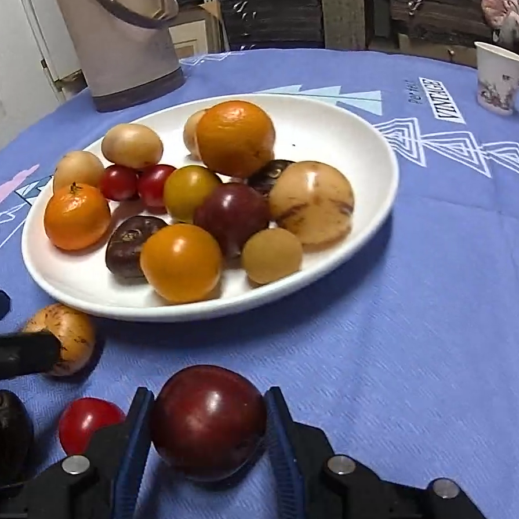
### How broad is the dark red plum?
I'd say 0.037 meters.

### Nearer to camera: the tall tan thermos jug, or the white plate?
That's the white plate.

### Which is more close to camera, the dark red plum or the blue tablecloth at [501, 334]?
The dark red plum is closer to the camera.

